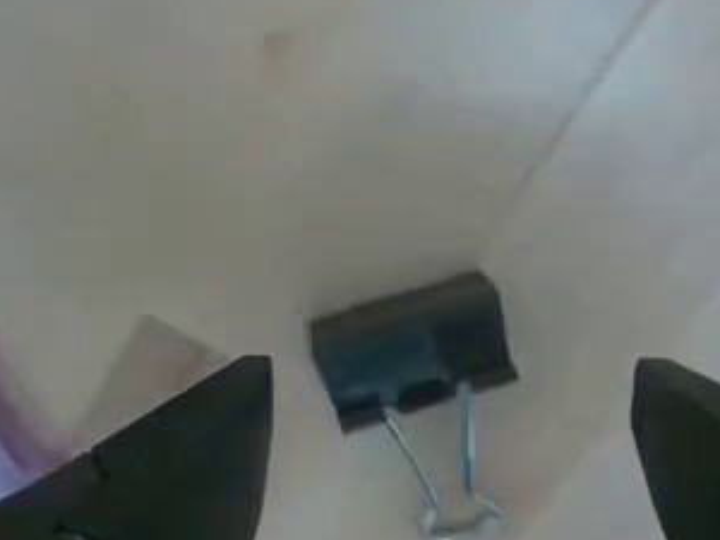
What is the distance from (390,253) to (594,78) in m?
0.047

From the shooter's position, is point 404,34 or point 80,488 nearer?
point 80,488

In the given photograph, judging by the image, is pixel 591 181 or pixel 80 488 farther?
pixel 591 181

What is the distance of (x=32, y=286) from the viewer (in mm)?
137

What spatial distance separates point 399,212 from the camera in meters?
0.139

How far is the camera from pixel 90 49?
0.414ft

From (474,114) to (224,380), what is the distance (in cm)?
6.6

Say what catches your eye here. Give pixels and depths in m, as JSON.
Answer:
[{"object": "pale wooden worktop", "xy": [330, 56], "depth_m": 0.130}, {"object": "small black binder clip", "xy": [411, 354], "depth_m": 0.136}]

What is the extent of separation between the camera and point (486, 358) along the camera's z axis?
0.453ft

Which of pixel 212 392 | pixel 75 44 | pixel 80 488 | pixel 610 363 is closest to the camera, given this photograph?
pixel 80 488

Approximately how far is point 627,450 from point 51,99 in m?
0.126

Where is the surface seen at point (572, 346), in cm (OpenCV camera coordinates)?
(4.1, 1.5, 14.9)

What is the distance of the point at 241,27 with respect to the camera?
5.00 inches

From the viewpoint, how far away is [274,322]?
143 millimetres

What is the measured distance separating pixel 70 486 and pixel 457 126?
90mm

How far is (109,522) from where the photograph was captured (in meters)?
0.063

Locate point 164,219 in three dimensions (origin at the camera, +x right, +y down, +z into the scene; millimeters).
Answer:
(-34, -9, 136)

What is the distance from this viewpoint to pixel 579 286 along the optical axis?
0.146 m
